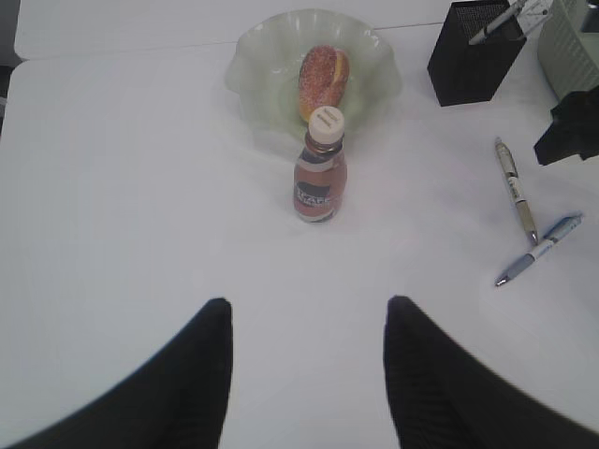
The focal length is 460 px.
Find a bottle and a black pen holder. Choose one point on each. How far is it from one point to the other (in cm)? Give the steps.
Bottle: at (320, 168), depth ≈ 45.0 cm
Black pen holder: at (473, 61), depth ≈ 55.2 cm
Difference across the image ≈ 23.1 cm
Depth difference = 55.2 - 45.0 = 10.2 cm
Straight-line distance = √(difference across the image² + depth difference²) = √(23.1² + 10.2²) = 25.3 cm
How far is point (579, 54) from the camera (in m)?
0.56
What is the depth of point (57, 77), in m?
0.63
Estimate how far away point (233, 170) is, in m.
0.57
